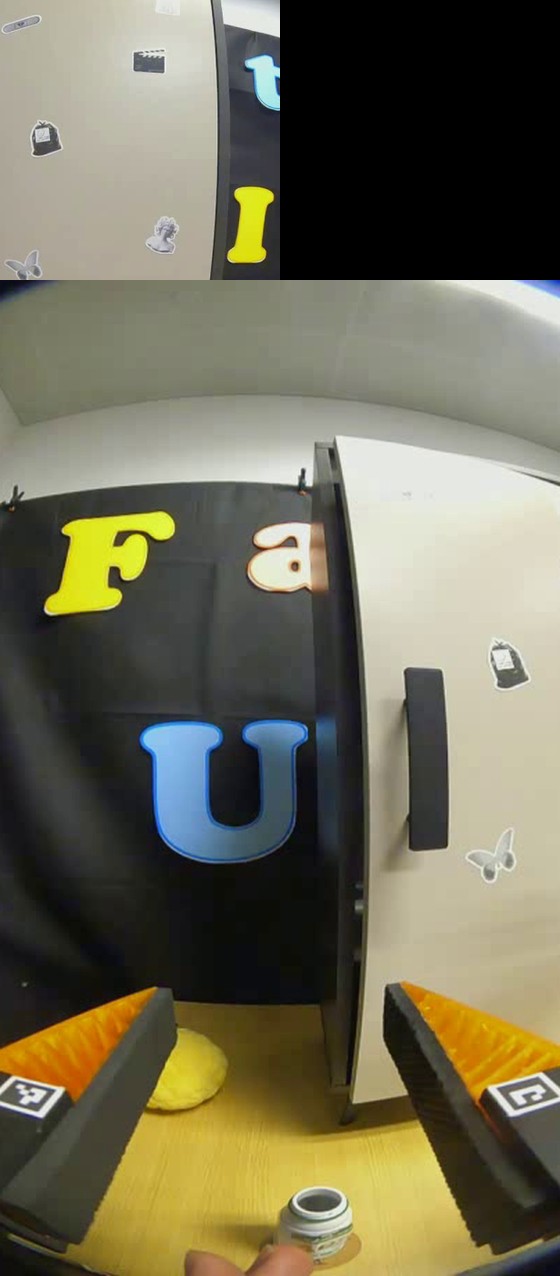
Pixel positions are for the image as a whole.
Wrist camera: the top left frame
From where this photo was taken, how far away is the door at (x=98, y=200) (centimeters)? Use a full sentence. The distance from the camera to the door at (x=98, y=200) is 31.4 cm.
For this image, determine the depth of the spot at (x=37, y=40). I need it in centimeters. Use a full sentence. The estimated depth of the spot at (x=37, y=40) from the camera is 35.3 cm.
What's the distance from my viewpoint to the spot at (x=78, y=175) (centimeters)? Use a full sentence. The distance from the camera to the spot at (x=78, y=175) is 31.8 cm.
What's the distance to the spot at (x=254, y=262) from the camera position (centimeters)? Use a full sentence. The spot at (x=254, y=262) appears at a camera distance of 82.4 cm.
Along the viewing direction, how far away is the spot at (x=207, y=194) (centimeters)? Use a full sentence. From where the picture was taken, the spot at (x=207, y=194) is about 32.5 cm away.
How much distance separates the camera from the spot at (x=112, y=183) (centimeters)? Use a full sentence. The distance between the lens and the spot at (x=112, y=183) is 32.0 cm.
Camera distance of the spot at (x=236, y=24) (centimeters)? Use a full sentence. The distance between the lens and the spot at (x=236, y=24) is 112.2 cm.
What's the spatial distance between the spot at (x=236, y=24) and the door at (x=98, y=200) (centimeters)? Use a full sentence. The actual distance between the spot at (x=236, y=24) and the door at (x=98, y=200) is close to 113.3 cm.
